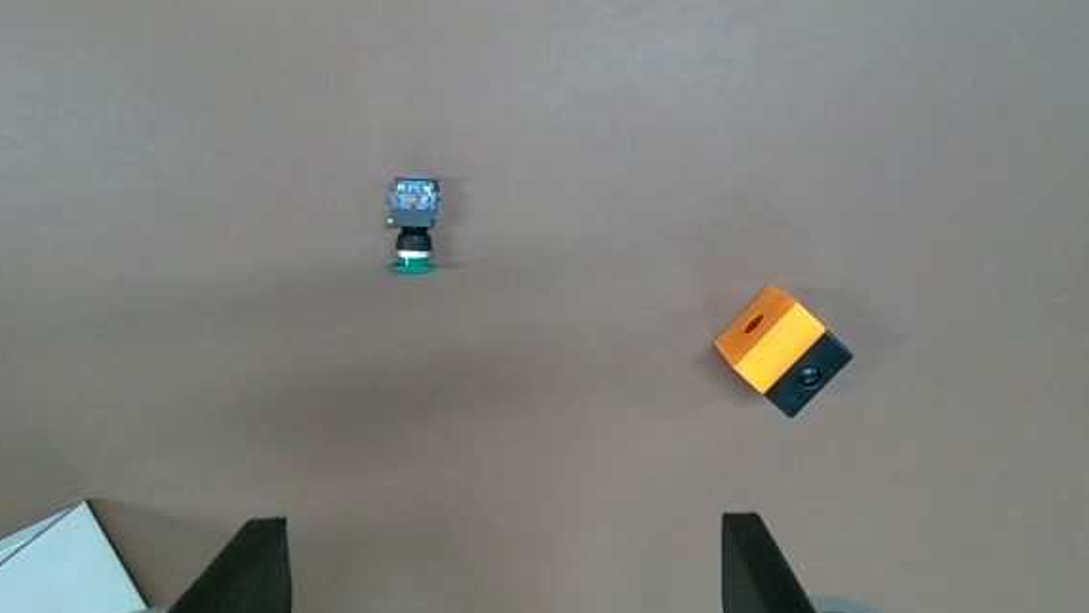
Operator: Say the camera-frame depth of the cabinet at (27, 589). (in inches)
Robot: 22.6 inches
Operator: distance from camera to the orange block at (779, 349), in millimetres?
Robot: 572 millimetres
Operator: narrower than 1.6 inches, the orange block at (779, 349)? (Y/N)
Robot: N
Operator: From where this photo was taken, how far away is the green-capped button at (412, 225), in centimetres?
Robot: 60.7 centimetres
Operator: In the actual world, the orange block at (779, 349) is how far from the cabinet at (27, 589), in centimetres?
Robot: 62.0 centimetres
